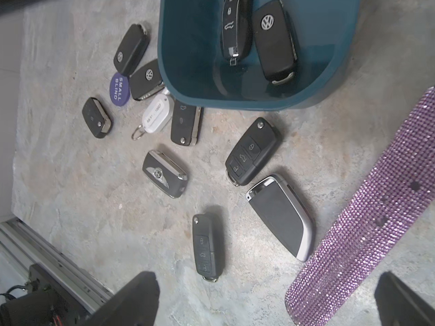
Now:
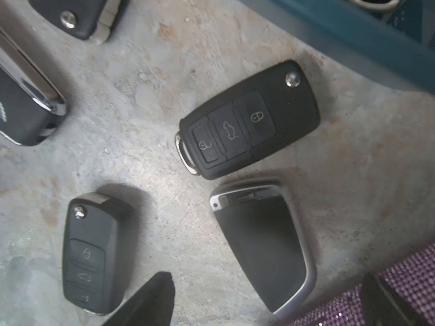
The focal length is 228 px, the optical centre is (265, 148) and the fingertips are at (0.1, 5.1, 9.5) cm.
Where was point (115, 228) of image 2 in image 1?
[211, 223]
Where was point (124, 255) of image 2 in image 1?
[217, 239]
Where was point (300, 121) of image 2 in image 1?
[269, 140]
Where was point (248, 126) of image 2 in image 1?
[249, 152]
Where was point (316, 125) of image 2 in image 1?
[281, 140]
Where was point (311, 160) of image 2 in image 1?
[291, 159]
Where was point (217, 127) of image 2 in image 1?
[238, 158]
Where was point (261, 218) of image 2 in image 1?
[270, 197]
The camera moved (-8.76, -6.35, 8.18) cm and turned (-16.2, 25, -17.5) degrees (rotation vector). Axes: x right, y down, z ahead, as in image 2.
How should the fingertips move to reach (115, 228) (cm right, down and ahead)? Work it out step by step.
Same point in image 1: (211, 223)
Lens distortion: small
Without the rotation = (211, 223) rotated by (16.2, -25, 17.5) degrees = (76, 125)
Shift in y = 125 - 228 = -103 px
Pixels from centre = 125 - 148 = -23 px
Depth = (focal length · move down - pixels from centre · move ahead) / shift = (228 · (-6.35) - (-23) · 8.18) / (-103) = (-1447.8 - (-188.14)) / (-103) = -1259.66 / (-103) = 12.2 cm
Right of the camera ≈ -8.0 cm
Down from the camera ≈ 3.9 cm
Offset = (right, down, depth) - fingertips = (-8.0, 3.9, 12.2) - (0.1, 5.1, 9.5) = (-8.1, -1.2, 2.7) cm
Between the fingers? no
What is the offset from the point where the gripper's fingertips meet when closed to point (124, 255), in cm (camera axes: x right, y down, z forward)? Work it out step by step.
Same point in image 1: (217, 239)
Lens distortion: small
Without the rotation = (217, 239) rotated by (16.2, -25, 17.5) degrees = (81, 145)
Shift in y = 145 - 255 = -110 px
Pixels from centre = 145 - 148 = -3 px
Depth = (focal length · move down - pixels from centre · move ahead) / shift = (228 · (-6.35) - (-3) · 8.18) / (-110) = (-1447.8 - (-24.54)) / (-110) = -1423.26 / (-110) = 12.9 cm
Right of the camera ≈ -8.0 cm
Down from the camera ≈ 5.7 cm
Offset = (right, down, depth) - fingertips = (-8.0, 5.7, 12.9) - (0.1, 5.1, 9.5) = (-8.1, 0.6, 3.4) cm
Between the fingers? no
